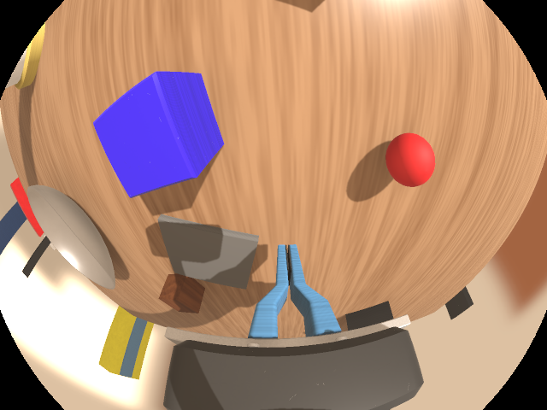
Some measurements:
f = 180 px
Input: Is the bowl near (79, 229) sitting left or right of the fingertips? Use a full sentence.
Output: Horizontally, the bowl is offset from the gripper to the left.
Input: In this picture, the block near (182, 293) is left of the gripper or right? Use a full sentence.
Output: In this image, the block near (182, 293) sits on the gripper's left.
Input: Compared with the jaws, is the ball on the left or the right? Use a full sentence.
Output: To center on the ball, the arm must translate right.
